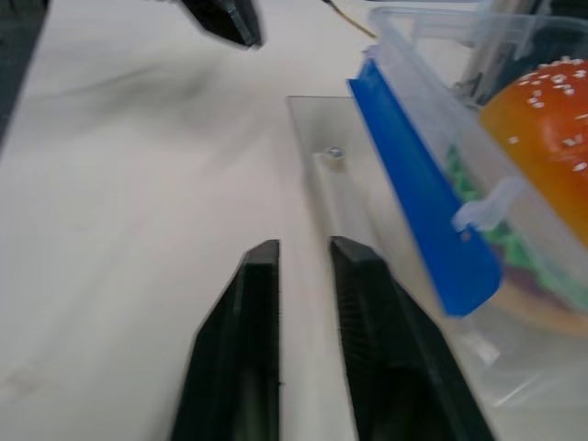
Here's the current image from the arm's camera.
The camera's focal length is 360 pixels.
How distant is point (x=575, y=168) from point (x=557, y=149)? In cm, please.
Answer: About 1 cm.
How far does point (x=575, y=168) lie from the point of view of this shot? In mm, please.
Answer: About 114 mm.
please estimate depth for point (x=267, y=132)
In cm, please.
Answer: About 28 cm.
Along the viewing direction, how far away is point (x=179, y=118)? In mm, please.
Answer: About 289 mm.
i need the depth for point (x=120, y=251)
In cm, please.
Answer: About 19 cm.
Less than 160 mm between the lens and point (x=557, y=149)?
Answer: Yes.
